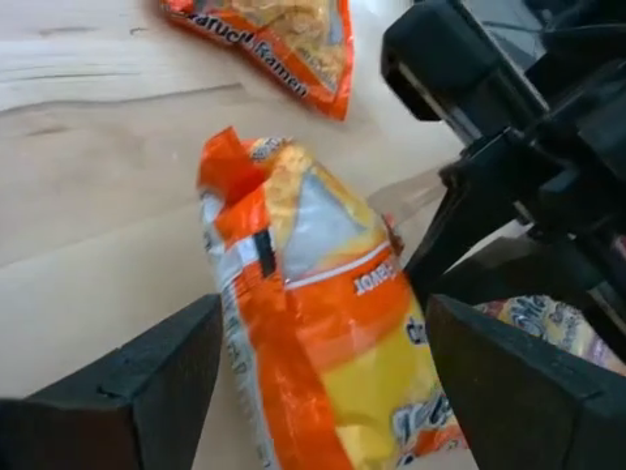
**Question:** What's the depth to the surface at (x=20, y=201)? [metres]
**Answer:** 0.129 metres.

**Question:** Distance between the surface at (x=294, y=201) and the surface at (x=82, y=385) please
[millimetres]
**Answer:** Around 79 millimetres.

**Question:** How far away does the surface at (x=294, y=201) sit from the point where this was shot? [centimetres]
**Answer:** The surface at (x=294, y=201) sits about 12.6 centimetres away.

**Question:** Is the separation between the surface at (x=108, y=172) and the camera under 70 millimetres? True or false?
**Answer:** False.

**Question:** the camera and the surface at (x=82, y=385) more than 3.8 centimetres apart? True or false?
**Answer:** True.

